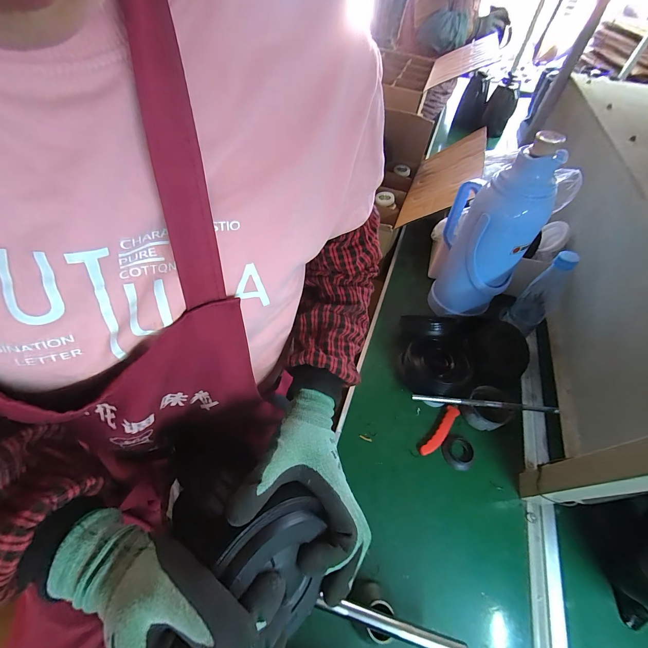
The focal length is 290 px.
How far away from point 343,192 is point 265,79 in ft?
0.298

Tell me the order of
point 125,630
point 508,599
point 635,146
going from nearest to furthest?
point 125,630 → point 508,599 → point 635,146

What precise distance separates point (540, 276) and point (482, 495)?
41.0 cm

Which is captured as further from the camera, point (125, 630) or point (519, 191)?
point (519, 191)

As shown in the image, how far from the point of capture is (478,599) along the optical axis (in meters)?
0.413

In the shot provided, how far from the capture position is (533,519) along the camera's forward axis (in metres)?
0.468

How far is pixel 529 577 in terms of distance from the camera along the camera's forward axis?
1.416 ft

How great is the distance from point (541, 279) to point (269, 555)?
0.628 m

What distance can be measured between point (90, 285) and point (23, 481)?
0.637 ft

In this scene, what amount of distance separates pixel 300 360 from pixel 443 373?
0.367m

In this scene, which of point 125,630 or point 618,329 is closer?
point 125,630

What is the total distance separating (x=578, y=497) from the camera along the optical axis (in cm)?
39.1

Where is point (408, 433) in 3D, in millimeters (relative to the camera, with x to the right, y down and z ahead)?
(160, 207, 543)

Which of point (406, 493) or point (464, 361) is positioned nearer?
point (406, 493)

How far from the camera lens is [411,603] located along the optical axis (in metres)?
0.405

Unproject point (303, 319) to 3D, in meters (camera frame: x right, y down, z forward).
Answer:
(-0.026, -0.005, 0.357)

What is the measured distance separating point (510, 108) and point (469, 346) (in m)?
1.336

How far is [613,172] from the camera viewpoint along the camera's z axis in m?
0.606

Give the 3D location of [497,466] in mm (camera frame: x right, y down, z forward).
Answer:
(307, 253, 510)

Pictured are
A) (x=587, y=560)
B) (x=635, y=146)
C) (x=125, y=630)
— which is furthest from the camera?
(x=635, y=146)

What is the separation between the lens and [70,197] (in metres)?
0.138

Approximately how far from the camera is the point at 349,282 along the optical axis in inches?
14.91

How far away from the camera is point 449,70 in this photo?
1064mm
